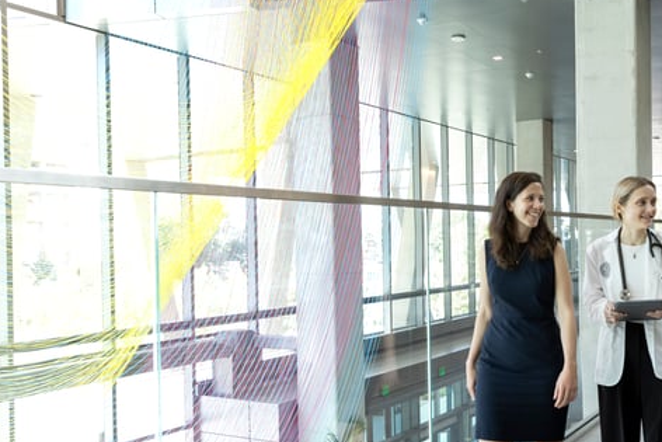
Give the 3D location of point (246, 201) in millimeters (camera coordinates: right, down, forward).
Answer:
(-321, -74, 3201)

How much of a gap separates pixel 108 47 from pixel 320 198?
9020 mm

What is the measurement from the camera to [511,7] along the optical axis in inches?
419

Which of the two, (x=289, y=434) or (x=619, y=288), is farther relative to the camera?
(x=289, y=434)

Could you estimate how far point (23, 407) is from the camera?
8.48 feet

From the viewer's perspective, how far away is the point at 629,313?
10.3ft

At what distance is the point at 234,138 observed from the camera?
22.8 feet

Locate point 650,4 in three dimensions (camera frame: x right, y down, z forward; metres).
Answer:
(3.96, -2.69, 9.91)

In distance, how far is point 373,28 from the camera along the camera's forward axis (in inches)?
452

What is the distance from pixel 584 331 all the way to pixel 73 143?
7063mm

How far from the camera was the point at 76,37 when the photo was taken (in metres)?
11.1

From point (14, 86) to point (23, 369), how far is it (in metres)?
10.4

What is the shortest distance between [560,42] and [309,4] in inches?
226

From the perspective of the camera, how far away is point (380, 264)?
4.97 metres

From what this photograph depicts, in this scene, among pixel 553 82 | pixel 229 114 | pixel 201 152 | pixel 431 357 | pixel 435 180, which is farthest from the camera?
pixel 435 180

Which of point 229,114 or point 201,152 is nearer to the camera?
point 229,114

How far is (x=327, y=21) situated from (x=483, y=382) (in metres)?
5.01

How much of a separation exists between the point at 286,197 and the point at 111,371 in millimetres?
804

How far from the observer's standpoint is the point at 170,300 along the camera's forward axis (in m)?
2.78

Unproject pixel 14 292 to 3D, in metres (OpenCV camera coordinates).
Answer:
(-1.03, 0.24, 2.82)

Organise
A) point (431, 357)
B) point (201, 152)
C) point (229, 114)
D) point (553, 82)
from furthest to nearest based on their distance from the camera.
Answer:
point (553, 82) → point (201, 152) → point (229, 114) → point (431, 357)

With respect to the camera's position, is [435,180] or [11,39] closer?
[11,39]

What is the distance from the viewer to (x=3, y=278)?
260 cm
